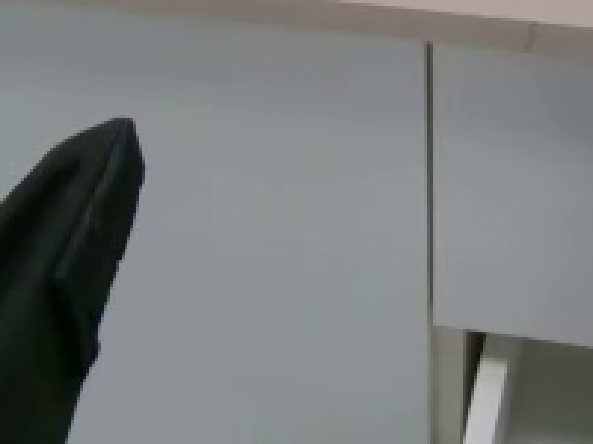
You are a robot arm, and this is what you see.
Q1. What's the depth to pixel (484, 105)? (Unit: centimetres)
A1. I'd estimate 47.2 centimetres.

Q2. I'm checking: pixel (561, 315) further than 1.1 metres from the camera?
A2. No

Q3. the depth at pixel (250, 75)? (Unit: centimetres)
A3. 50.5 centimetres or so.

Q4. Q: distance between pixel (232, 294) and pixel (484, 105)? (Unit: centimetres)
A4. ~22.9 centimetres

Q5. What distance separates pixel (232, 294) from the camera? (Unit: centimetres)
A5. Around 62.8 centimetres.

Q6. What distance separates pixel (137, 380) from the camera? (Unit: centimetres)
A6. Approximately 72.3 centimetres.

